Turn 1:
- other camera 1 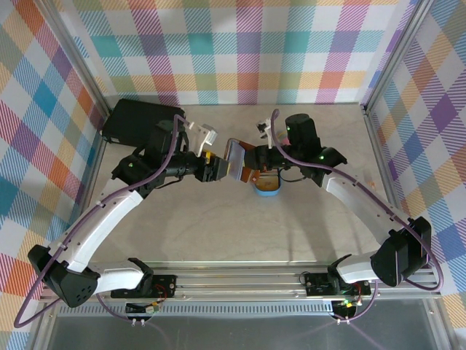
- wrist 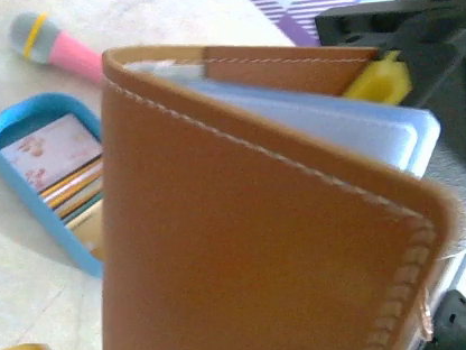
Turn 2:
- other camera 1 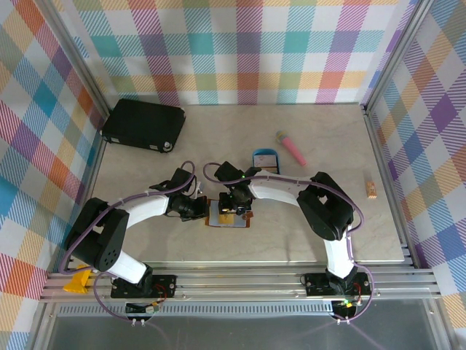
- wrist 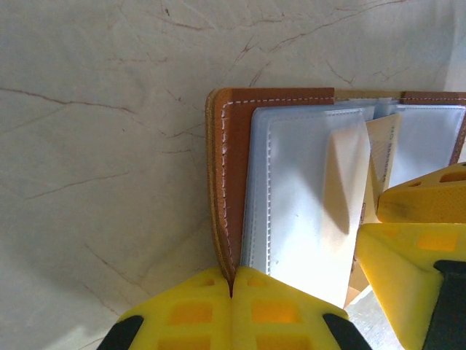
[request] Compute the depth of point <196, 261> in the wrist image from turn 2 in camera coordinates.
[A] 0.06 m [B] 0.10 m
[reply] [B]
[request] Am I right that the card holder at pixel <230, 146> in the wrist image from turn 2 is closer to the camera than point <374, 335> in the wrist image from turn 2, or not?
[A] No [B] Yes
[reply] [B]
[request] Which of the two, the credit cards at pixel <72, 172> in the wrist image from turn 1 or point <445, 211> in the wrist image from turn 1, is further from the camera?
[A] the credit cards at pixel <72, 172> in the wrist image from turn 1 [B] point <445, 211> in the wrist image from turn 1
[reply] [A]
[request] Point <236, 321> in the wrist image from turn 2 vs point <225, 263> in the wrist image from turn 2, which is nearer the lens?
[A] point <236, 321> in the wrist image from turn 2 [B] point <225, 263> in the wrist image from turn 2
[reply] [A]
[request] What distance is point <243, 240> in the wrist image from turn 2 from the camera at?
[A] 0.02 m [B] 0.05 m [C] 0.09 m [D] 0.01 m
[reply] [C]
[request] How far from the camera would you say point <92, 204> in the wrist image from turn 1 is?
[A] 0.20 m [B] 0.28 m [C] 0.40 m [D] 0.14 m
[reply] [C]
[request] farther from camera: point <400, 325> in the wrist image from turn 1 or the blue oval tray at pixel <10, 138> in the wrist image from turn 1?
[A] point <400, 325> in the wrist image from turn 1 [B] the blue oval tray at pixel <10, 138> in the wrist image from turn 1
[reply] [B]
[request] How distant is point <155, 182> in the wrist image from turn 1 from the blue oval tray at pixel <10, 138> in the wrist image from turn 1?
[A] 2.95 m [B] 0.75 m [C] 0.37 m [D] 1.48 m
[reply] [C]
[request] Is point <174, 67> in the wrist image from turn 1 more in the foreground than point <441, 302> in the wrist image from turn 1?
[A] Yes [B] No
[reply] [A]
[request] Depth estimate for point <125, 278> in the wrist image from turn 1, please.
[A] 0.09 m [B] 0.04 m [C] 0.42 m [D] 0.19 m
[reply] [A]
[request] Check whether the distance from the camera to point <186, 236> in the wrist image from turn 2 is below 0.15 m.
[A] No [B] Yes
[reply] [B]
